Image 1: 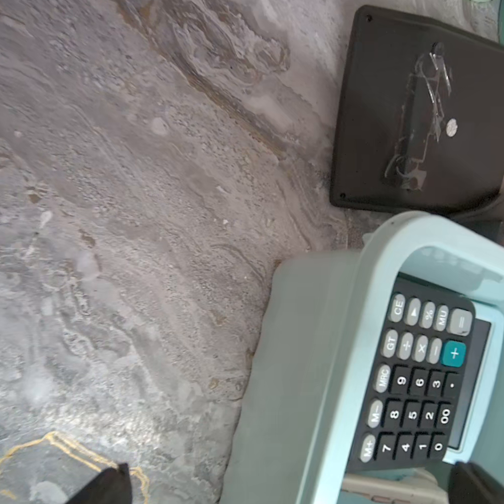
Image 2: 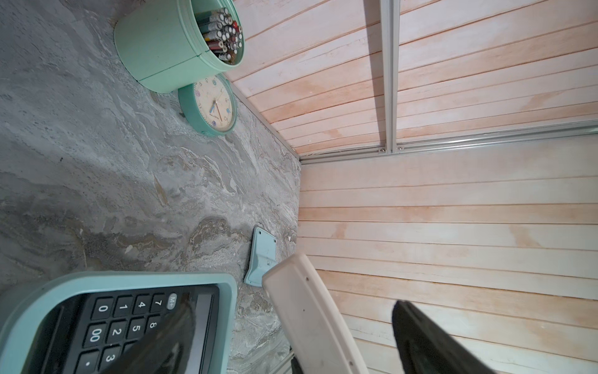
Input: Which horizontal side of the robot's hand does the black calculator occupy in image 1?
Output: Right
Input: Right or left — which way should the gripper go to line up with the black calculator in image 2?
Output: Left
